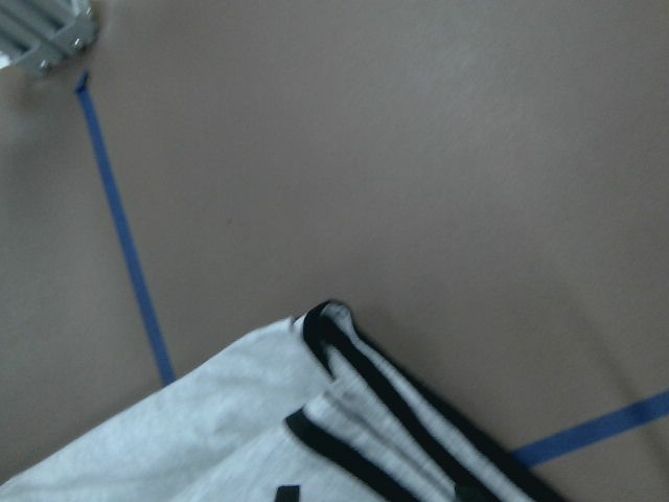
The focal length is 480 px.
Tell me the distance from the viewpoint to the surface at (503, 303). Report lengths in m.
0.250 meters
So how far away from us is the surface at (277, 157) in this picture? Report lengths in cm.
30.5 centimeters
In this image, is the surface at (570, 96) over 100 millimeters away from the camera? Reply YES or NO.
YES
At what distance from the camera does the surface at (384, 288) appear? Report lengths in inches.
10.6 inches
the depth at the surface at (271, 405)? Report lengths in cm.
26.6 centimeters
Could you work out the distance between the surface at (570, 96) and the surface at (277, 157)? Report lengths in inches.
6.8 inches
